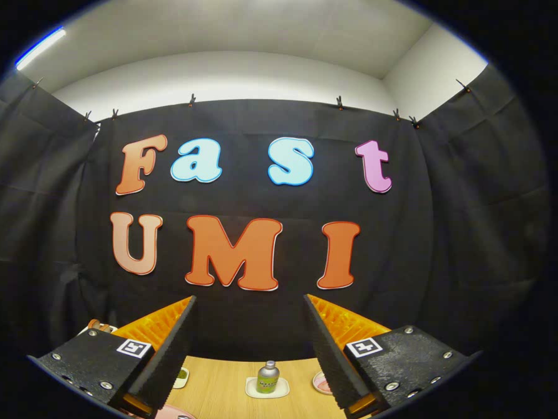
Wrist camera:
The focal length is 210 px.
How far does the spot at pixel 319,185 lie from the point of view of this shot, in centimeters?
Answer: 81.0 cm
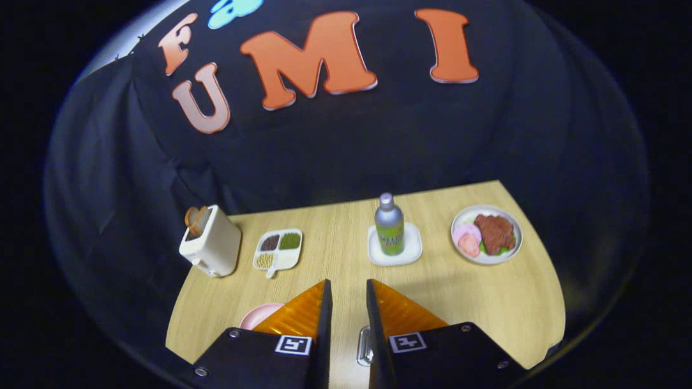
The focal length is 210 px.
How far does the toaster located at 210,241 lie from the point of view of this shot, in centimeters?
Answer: 48.9 cm
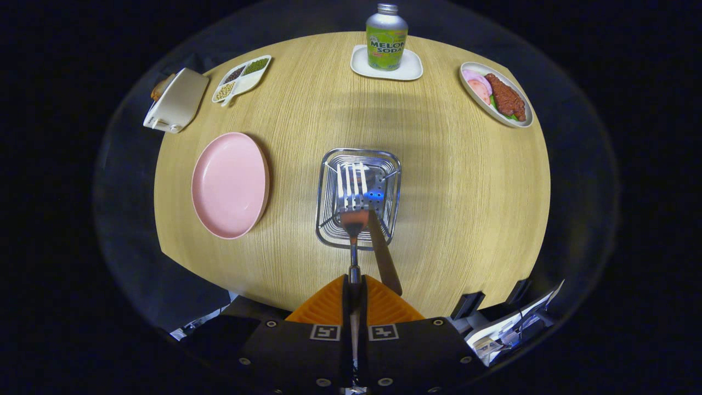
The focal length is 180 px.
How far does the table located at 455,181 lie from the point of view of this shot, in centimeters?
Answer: 24.9 cm
